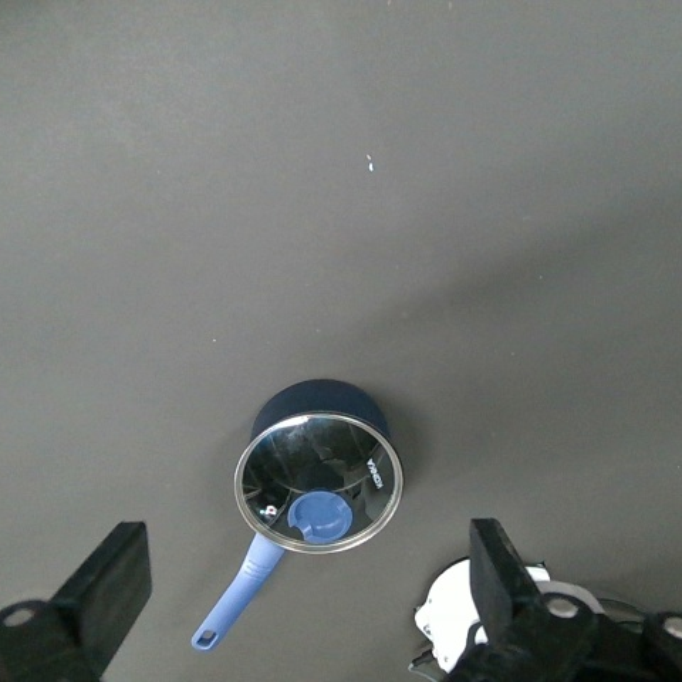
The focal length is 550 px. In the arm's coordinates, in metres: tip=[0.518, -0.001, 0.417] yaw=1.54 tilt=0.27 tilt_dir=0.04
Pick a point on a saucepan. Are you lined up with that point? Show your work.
Saucepan: pixel (318, 482)
Where the gripper would land: (325, 262)
Gap right in the picture: about -0.013 m
Gap up in the picture: about -0.202 m
Picture right, in the arm's axes = (cos(yaw), sin(yaw)) = (cos(1.54), sin(1.54)) = (0.031, 1.000)
Picture up, in the arm's axes = (-sin(yaw), cos(yaw)) = (-1.000, 0.031)
Move = gap right * picture right + gap up * picture up = -0.013 * (0.031, 1.000) + (-0.202) * (-1.000, 0.031) = (0.202, -0.019) m
Target = tip + move = (0.518, -0.001) + (0.202, -0.019) = (0.720, -0.020) m
Distance to move = sqrt(0.202^2 + (-0.019)^2) = 0.203 m
Lined up (within 0.02 m)? 0.203 >= 0.02, so no
